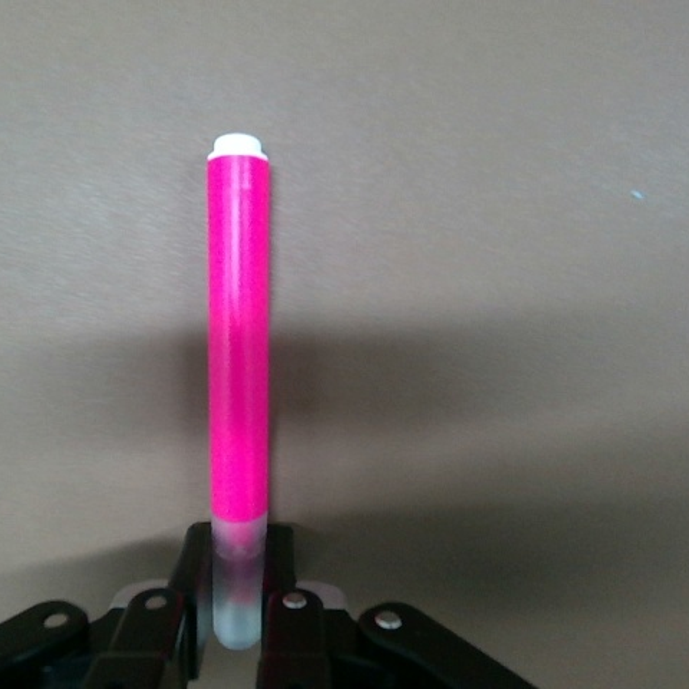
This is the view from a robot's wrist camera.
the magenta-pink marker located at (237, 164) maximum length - 5.1 inches
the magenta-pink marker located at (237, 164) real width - 0.6 inches
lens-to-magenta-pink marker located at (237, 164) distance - 4.9 inches
